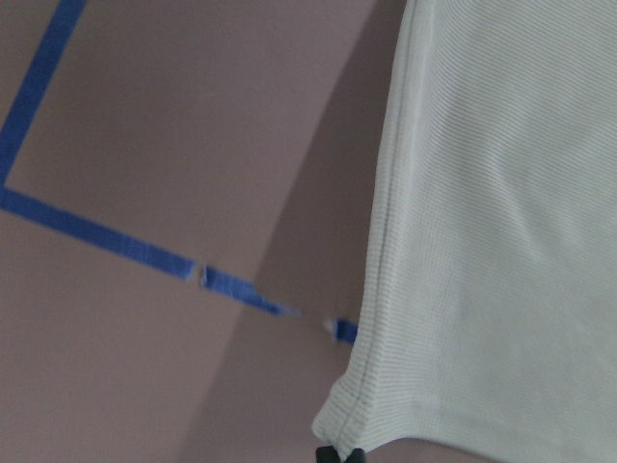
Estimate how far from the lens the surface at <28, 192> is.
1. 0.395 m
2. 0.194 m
2. 0.194 m

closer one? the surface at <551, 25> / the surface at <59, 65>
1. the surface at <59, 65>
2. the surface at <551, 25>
1. the surface at <59, 65>

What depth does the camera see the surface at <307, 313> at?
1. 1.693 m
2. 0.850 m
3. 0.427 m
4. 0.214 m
4. 0.214 m

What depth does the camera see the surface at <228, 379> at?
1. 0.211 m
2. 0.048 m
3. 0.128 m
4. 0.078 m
1. 0.211 m

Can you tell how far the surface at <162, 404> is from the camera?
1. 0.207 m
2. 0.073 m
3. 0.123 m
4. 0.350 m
1. 0.207 m

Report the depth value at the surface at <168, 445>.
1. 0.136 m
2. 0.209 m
2. 0.209 m

